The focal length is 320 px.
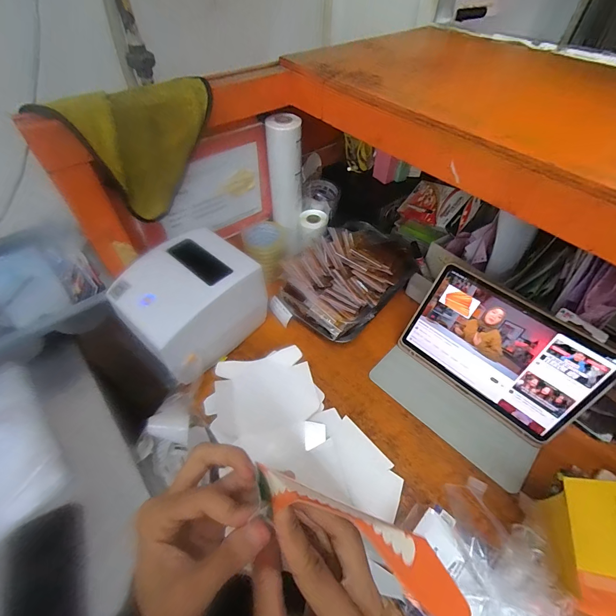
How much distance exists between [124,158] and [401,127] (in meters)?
0.39

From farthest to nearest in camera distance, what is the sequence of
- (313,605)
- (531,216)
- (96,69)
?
(96,69)
(531,216)
(313,605)

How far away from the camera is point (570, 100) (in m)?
0.41

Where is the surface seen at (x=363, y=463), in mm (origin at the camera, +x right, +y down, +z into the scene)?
(88, 247, 507)

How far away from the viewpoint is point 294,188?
2.164ft

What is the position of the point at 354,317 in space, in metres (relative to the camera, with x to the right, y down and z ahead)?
(0.083, 0.017, 0.564)

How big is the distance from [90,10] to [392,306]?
0.90m

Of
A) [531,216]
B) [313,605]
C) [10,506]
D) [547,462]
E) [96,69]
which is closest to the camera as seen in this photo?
[313,605]

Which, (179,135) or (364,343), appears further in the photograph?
(364,343)

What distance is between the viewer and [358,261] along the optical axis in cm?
63.6

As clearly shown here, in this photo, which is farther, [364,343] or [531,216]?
[364,343]

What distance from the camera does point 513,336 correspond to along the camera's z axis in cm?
51.6

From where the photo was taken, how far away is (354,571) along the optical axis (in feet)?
0.63

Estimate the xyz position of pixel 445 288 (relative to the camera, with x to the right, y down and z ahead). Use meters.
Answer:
(0.246, -0.035, 0.571)

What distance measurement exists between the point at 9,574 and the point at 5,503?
0.09 m

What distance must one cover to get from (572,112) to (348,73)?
12.13 inches

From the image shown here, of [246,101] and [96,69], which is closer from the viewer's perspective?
[246,101]

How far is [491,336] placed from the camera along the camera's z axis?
537 mm

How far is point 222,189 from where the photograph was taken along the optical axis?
2.042ft

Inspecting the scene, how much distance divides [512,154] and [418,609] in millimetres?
520

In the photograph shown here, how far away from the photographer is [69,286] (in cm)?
65.2

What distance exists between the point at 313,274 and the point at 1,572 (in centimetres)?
61.1

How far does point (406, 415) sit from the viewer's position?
56.1 cm
